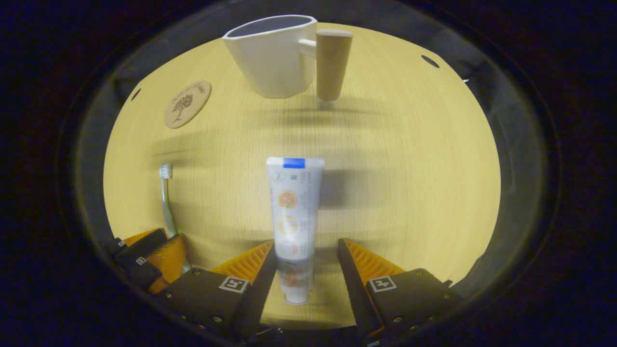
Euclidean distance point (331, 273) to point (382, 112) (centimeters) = 20.0
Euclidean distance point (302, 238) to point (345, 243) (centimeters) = 4.2
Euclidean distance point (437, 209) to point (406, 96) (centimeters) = 16.7
